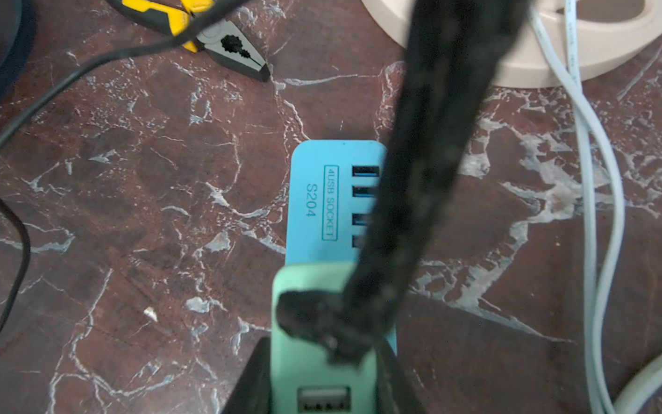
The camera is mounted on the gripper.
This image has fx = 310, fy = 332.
Query: Distance, the spot at 66,58 to the green adapter @ 323,383 (inches)? A rough figure will do.
Result: 10 inches.
Query: What's the distance from my viewpoint to the green adapter @ 323,383 (inches)? A rough figure will do.
Result: 3 inches.
Query: Give me the range from the camera to the spot at 178,330. Report lengths in inches. A rough figure will do.
Result: 7 inches.
Query: I need to know which is nearer the camera, the spot at 66,58 or the spot at 540,218.
Result: The spot at 540,218.
